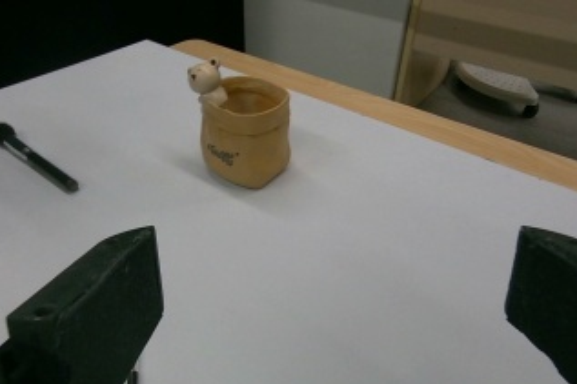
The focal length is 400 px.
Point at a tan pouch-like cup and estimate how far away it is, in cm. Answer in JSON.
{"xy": [242, 141], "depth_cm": 33.1}
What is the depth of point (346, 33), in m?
1.46
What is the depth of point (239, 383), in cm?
23.4
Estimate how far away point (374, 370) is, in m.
0.24
